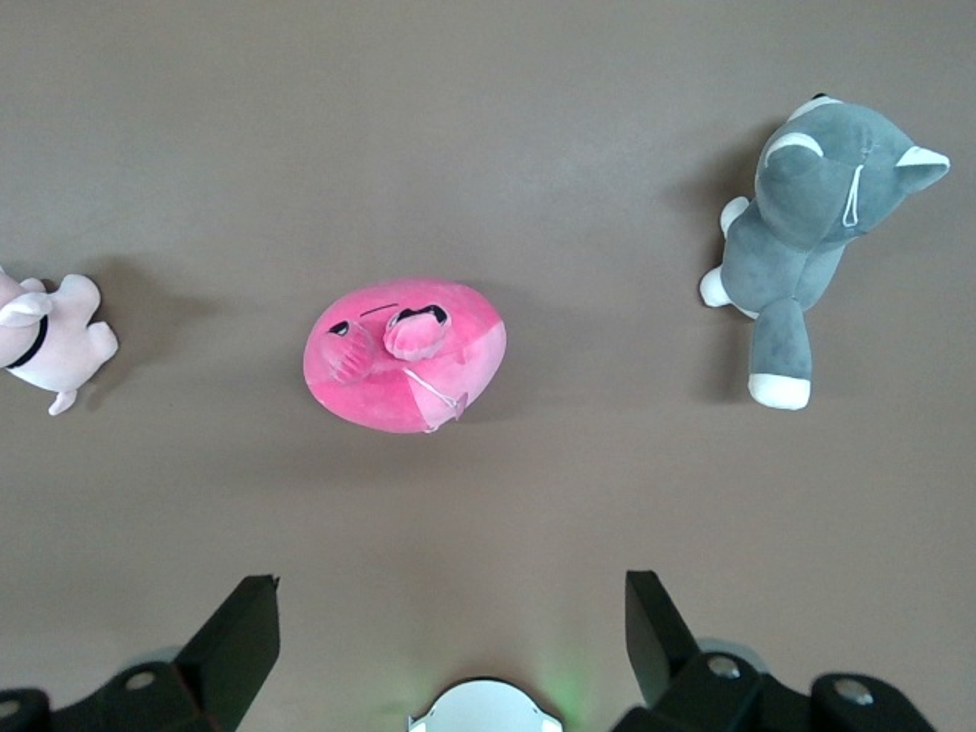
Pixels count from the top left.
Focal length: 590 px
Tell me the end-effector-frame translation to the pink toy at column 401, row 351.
Left 5.4cm, up 3.9cm, forward 29.1cm.

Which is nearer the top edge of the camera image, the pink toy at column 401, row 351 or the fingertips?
The pink toy at column 401, row 351.

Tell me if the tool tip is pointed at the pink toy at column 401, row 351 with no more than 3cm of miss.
Nope.

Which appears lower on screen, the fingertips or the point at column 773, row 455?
The fingertips.

